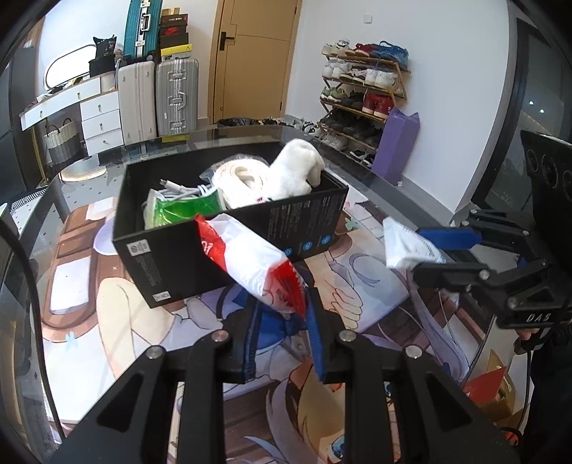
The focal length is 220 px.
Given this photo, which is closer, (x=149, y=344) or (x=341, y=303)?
(x=149, y=344)

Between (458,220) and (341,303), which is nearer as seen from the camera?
(341,303)

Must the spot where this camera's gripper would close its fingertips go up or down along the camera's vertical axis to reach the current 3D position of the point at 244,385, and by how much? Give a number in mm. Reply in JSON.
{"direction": "down", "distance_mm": 61}

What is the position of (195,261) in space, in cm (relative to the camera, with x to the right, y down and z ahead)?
(-6.0, 1.6, 13.8)

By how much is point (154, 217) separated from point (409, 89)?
1.71 m

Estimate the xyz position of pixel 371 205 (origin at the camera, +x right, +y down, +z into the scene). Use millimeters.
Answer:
(129, -48, 308)

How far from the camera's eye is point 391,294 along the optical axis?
0.619ft

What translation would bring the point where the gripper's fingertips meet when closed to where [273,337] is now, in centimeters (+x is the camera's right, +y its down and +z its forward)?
(-0.8, 3.8, 1.6)

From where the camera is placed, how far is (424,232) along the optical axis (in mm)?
148

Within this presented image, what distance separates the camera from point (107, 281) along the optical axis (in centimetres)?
15.0

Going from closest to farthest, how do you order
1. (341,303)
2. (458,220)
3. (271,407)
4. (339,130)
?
(271,407)
(341,303)
(458,220)
(339,130)

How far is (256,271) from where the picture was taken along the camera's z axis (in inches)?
3.84

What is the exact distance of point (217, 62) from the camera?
1.60 metres

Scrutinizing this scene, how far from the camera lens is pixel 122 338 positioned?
0.12m

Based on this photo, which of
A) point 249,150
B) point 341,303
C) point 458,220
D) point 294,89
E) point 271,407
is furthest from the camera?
point 294,89

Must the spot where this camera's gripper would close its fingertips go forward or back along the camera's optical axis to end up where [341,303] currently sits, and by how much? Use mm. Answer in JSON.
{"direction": "forward", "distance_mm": 46}

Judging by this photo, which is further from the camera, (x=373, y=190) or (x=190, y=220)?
(x=373, y=190)

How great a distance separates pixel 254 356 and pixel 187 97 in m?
1.86

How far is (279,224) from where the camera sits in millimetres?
158

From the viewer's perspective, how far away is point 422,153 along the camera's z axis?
1239mm

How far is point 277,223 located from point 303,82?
8.146 feet

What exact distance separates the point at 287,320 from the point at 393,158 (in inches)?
55.48

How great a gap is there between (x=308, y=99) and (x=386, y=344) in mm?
2446

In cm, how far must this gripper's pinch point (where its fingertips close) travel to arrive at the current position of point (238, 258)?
4.3

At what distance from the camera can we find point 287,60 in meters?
1.90

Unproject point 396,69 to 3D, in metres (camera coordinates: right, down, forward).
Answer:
(0.716, -1.079, 0.955)

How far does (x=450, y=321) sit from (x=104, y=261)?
0.36 m
